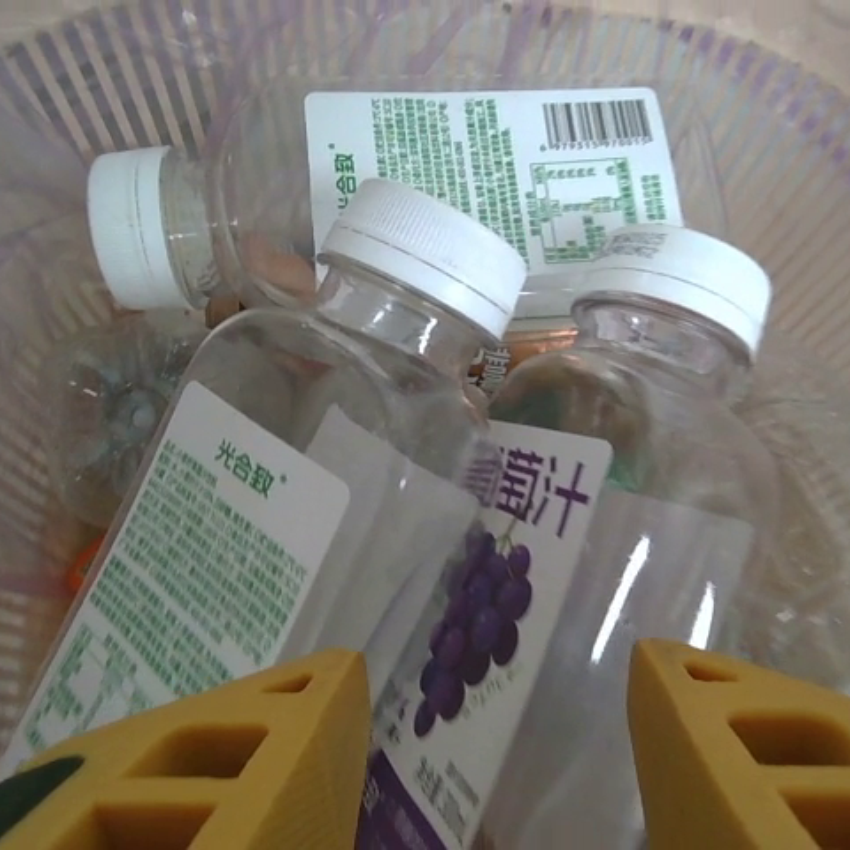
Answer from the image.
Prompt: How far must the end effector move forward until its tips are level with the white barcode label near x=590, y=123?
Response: 12.1 centimeters

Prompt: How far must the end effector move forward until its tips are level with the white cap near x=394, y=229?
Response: 5.9 centimeters

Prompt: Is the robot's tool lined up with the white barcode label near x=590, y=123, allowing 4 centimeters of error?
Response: no

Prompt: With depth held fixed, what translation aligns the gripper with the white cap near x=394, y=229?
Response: 1.8 centimeters left and 4.8 centimeters up

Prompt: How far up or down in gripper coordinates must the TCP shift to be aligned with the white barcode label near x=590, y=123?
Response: 6.3 centimeters up

